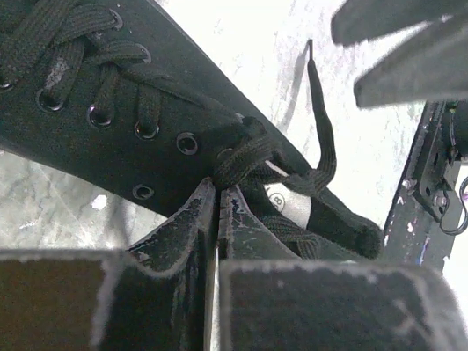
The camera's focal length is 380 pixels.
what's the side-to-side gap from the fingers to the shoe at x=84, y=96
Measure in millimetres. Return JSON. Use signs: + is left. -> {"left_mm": 45}
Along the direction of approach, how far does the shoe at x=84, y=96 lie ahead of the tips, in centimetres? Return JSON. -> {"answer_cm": 1.1}
